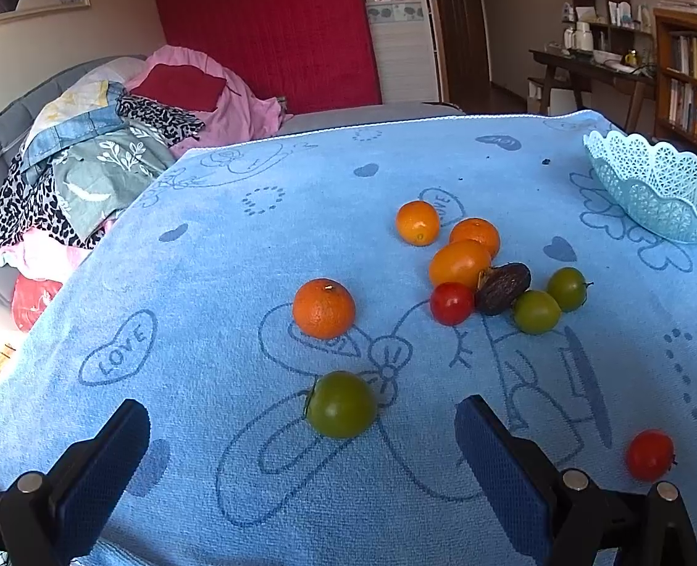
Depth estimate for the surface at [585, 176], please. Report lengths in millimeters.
Around 387 millimeters.
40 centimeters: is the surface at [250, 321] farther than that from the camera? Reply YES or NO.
NO.
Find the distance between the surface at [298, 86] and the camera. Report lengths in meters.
2.850 meters.
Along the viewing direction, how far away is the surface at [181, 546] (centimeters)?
The surface at [181, 546] sits about 13.4 centimeters away.
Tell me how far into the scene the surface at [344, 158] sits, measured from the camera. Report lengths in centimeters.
It's 48.9 centimeters away.
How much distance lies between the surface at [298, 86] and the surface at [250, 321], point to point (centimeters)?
About 310.0 centimeters, straight-line.
